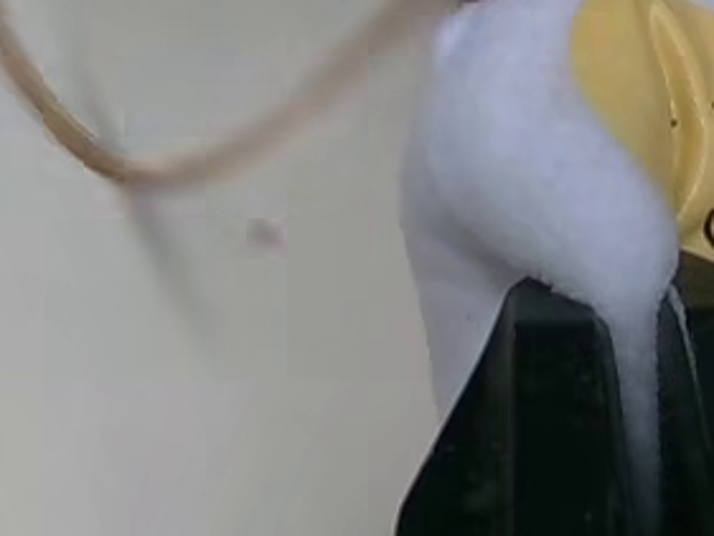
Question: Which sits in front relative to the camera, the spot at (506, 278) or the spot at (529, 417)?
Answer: the spot at (529, 417)

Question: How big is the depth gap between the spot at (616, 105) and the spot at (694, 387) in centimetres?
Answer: approx. 3 cm

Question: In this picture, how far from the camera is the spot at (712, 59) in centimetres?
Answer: approx. 10 cm

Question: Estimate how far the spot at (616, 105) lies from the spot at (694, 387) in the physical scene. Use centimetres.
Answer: approx. 4 cm

